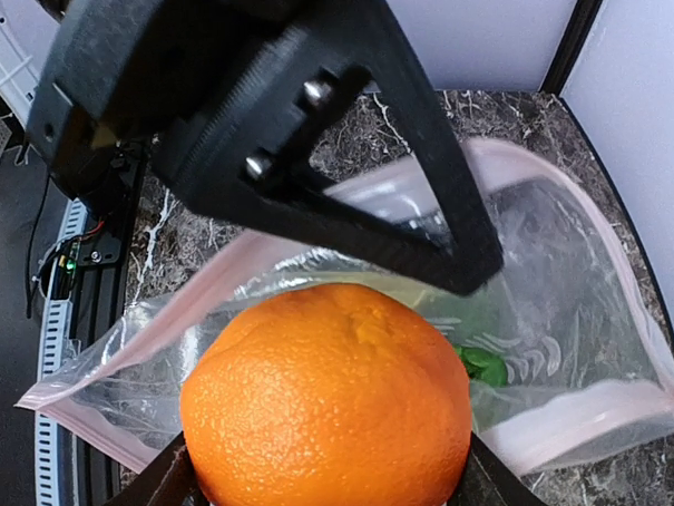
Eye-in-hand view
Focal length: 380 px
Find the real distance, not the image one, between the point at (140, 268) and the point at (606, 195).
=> 66.4 centimeters
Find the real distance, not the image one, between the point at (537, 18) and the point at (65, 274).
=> 82.0 centimeters
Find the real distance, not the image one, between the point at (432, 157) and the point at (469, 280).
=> 3.4 centimeters
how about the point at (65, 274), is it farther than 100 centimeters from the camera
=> no
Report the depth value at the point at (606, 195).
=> 48.0 centimeters
